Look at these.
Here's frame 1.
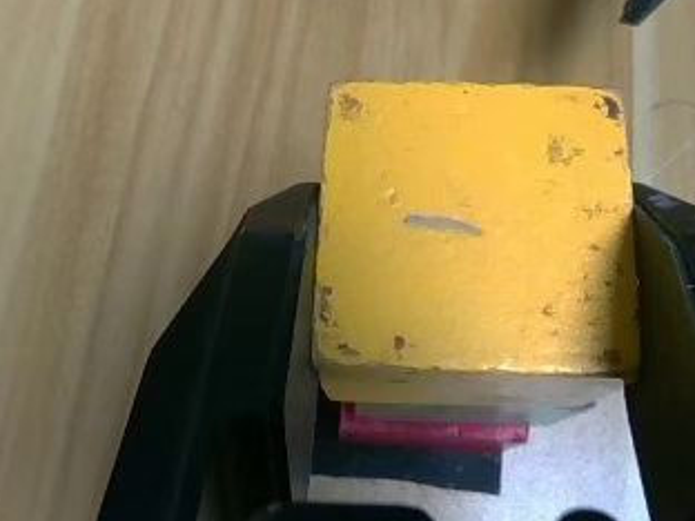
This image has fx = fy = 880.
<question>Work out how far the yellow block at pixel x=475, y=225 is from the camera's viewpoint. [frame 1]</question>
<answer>~4.2 inches.</answer>
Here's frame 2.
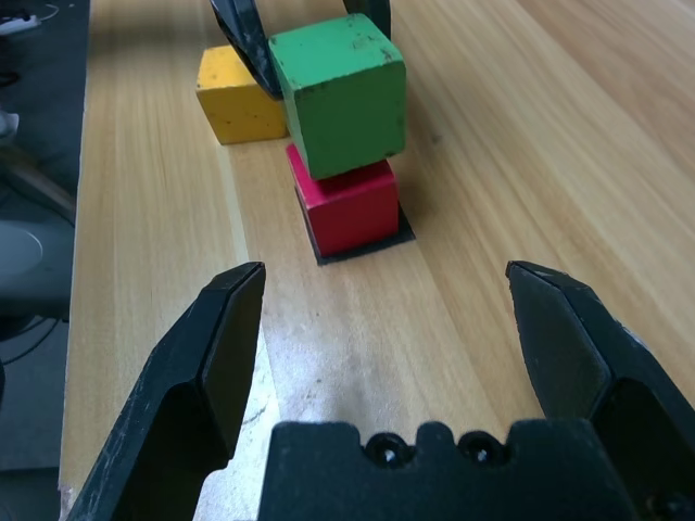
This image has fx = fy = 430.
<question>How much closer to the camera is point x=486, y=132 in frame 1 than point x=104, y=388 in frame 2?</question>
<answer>2.8 inches.</answer>
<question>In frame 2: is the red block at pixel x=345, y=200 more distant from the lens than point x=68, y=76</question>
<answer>Nope.</answer>
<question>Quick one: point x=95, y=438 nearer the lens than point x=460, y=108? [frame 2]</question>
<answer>Yep.</answer>
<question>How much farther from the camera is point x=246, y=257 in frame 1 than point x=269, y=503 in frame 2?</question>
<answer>1.8 inches.</answer>
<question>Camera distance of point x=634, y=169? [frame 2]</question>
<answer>~8.5 inches.</answer>
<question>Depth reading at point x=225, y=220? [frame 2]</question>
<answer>~8.9 inches.</answer>
